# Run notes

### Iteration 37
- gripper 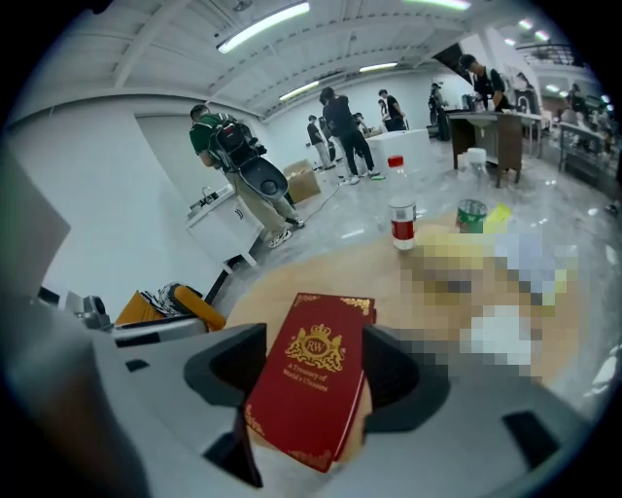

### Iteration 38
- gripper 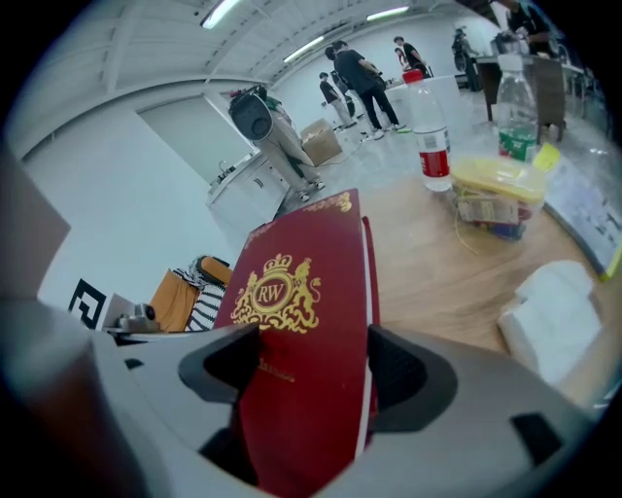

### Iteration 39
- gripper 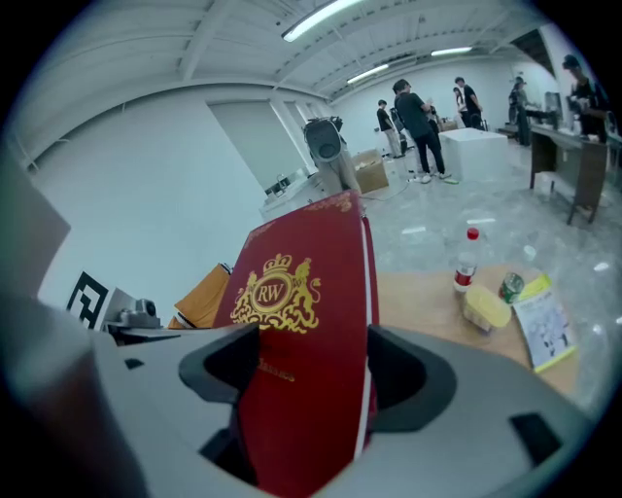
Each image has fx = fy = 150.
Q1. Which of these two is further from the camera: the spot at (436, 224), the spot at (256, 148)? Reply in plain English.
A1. The spot at (256, 148) is the farther one.

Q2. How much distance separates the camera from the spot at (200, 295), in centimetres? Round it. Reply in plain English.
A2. 103 cm from the camera.

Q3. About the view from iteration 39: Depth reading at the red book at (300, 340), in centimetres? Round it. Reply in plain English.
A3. The red book at (300, 340) sits about 8 cm away.

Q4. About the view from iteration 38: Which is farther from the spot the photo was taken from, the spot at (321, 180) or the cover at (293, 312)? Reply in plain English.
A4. The spot at (321, 180), by depth.

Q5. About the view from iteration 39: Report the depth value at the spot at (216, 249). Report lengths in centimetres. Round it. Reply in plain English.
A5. About 133 cm from the camera.

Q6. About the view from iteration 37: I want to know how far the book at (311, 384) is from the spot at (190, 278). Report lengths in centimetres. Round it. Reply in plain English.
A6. Around 165 cm.

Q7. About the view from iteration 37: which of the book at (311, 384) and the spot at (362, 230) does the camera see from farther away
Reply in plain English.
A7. I think the spot at (362, 230).

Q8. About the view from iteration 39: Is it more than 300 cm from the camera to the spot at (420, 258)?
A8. No

